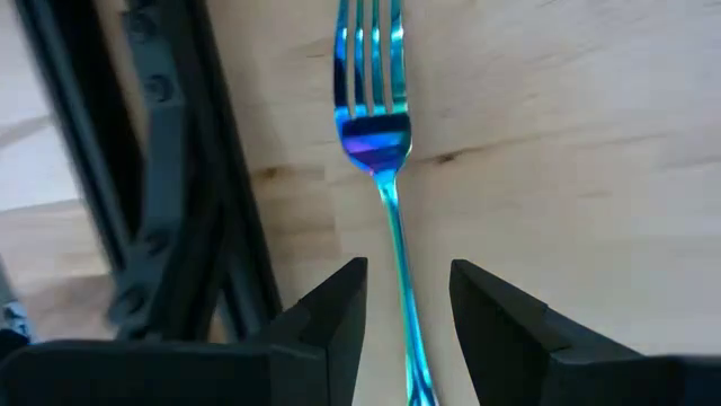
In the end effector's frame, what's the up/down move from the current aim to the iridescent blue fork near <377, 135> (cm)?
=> Up by 3.4 cm
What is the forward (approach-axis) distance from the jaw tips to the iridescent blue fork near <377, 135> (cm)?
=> About 3.7 cm
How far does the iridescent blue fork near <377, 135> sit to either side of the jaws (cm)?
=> Left by 0.5 cm
